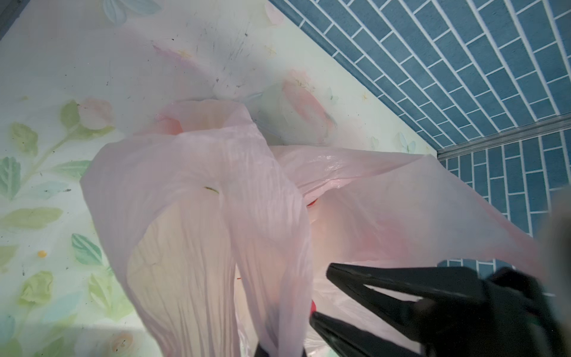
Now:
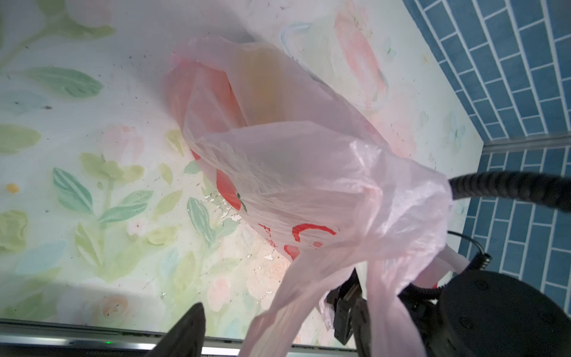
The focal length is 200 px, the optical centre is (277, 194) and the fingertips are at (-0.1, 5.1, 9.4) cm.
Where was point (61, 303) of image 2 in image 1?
[78, 344]
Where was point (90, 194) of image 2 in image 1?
[100, 250]
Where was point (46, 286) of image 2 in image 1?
[66, 330]
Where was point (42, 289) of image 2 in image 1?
[62, 334]
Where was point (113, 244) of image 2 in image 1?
[118, 288]
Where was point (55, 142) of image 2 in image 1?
[73, 214]
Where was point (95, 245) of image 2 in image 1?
[105, 290]
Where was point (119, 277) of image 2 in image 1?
[125, 315]
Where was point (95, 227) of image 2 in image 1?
[104, 275]
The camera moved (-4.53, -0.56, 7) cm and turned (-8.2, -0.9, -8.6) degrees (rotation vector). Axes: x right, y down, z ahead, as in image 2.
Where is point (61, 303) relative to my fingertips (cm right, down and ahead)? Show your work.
In image 1: (78, 344)
Lens distortion: small, but non-square pixels can throw off triangulation
Depth by eye ≈ 20.8 cm
Right of the camera ≈ -22.7 cm
Down from the camera ≈ 10.5 cm
From the fingertips = (right, down, depth) - fingertips = (-22.7, 10.5, 20.8) - (-0.1, 5.1, 9.4) = (-22.6, 5.4, 11.4) cm
Would closing now pinch that exact spot? no
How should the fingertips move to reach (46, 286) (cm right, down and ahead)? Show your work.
In image 1: (66, 330)
Lens distortion: small
With the camera's turn undone = (66, 330) rotated by (8.2, 0.9, 8.6) degrees = (72, 261)
Disparity in x = 72 - 46 = 26 px
Pixels from centre = 72 - 277 = -205 px
Depth = (focal length * move right - pixels from centre * move ahead) / disparity = (200 * (-4.53) - (-205) * 7) / 26 = (-906 - (-1435)) / 26 = 529 / 26 = 20.3 cm
Right of the camera ≈ -23.7 cm
Down from the camera ≈ 8.5 cm
From the fingertips = (right, down, depth) - fingertips = (-23.7, 8.5, 20.3) - (-0.1, 5.1, 9.4) = (-23.6, 3.4, 10.9) cm
Would closing now pinch that exact spot? no
